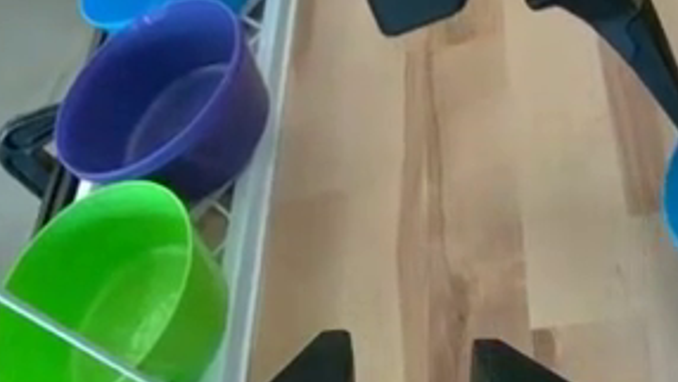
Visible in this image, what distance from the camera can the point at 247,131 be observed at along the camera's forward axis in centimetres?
40.3

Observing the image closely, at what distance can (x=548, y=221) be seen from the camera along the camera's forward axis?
0.328m

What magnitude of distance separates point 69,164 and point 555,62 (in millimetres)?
248

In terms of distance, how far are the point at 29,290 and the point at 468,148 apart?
0.227m

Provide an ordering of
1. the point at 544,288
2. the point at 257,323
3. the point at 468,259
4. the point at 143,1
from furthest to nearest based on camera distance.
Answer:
the point at 143,1 > the point at 257,323 > the point at 468,259 > the point at 544,288

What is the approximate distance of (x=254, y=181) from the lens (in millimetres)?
410

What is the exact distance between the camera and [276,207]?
407mm

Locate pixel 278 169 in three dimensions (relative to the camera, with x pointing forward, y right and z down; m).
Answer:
(0.423, -0.033, -0.011)

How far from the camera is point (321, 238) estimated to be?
0.381 meters

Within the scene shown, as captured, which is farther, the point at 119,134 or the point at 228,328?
the point at 119,134

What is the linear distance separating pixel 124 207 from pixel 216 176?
0.048 meters

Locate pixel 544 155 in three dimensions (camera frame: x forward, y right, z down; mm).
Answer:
(347, 93, -16)

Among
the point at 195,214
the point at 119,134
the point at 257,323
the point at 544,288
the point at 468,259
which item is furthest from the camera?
the point at 119,134

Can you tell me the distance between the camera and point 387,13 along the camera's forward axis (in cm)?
26.9

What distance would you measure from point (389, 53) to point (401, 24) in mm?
164

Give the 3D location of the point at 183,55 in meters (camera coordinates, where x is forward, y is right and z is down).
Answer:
(0.456, -0.091, -0.079)

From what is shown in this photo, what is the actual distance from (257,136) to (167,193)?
0.230ft

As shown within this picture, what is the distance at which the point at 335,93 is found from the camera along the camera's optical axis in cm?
43.6

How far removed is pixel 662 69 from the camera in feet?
0.859

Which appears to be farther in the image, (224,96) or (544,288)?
(224,96)

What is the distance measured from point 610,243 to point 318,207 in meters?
0.147

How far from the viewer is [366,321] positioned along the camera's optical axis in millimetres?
342
